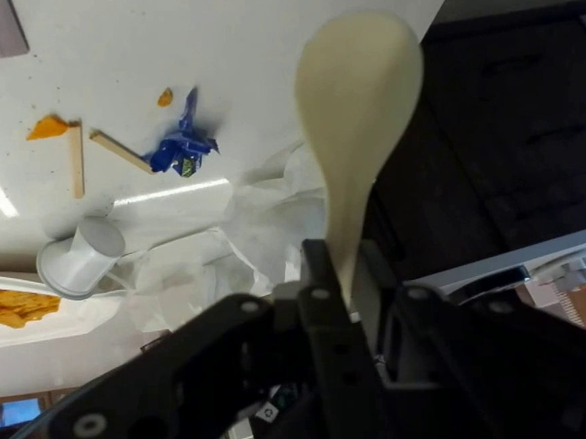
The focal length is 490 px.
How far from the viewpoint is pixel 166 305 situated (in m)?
0.496

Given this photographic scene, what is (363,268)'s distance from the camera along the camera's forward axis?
158mm

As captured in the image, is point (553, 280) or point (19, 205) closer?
point (19, 205)

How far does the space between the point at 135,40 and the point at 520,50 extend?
180.1 cm

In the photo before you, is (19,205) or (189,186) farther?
(189,186)

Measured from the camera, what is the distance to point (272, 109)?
0.296 m

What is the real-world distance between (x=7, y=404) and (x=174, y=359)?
896mm

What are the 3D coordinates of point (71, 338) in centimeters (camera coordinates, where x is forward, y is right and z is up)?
(59.8, -27.8, -15.0)

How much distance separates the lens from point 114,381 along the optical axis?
0.091 metres

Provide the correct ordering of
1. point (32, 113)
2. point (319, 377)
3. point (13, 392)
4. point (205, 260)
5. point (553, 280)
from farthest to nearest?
point (553, 280) → point (13, 392) → point (205, 260) → point (32, 113) → point (319, 377)

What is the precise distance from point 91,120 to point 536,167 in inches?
61.24

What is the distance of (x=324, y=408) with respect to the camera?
8.1cm

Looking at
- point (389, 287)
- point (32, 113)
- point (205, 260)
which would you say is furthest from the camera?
point (205, 260)

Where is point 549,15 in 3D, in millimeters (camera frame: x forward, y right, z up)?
(1834, 894, 717)

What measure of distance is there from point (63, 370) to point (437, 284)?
951mm

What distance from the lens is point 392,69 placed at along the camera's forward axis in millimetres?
166

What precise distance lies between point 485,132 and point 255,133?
142.2 cm

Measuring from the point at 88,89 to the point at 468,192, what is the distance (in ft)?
4.600

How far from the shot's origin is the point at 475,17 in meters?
1.745

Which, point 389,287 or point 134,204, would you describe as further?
point 134,204

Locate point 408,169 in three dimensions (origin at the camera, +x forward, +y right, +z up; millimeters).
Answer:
(1490, 337, 147)

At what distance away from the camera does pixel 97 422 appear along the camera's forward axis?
0.267 ft

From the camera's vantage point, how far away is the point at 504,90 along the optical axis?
1.654m
